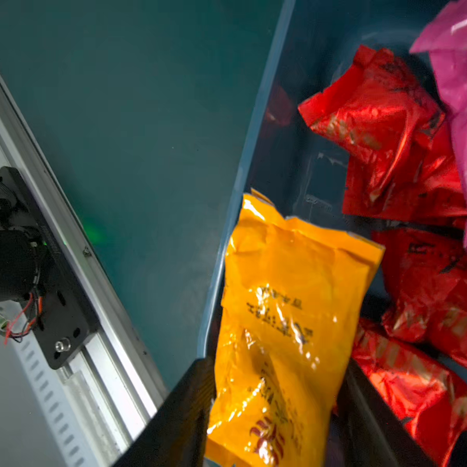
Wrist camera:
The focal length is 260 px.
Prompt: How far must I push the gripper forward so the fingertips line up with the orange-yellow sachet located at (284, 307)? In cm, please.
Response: 0.8 cm

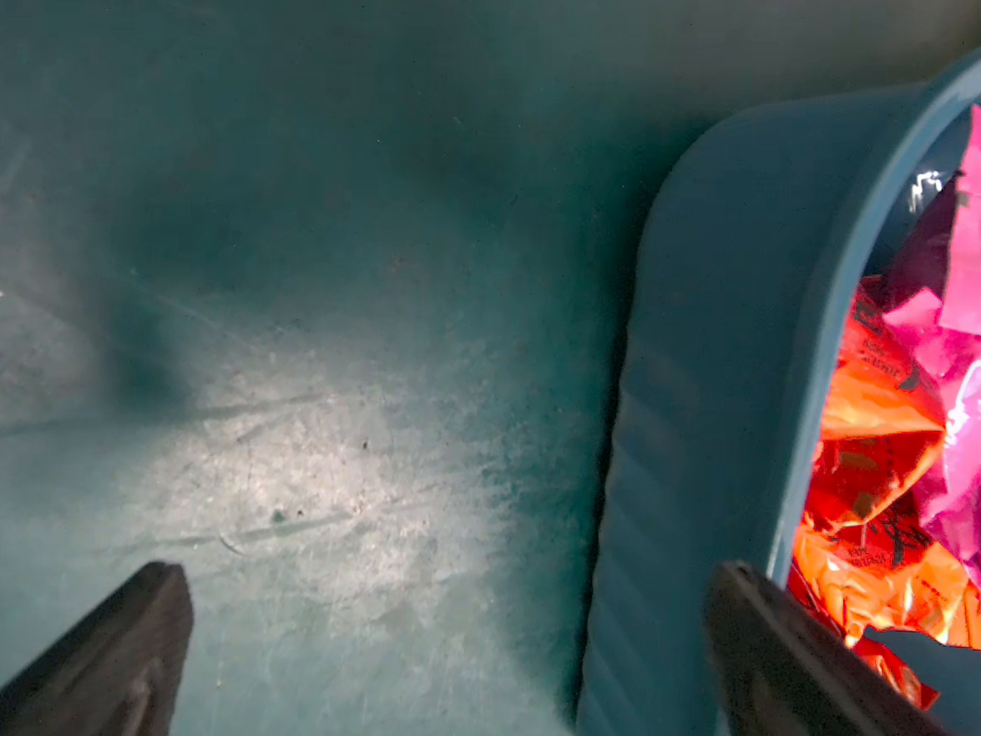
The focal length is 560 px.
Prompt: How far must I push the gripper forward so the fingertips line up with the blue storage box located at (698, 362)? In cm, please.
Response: 4.0 cm

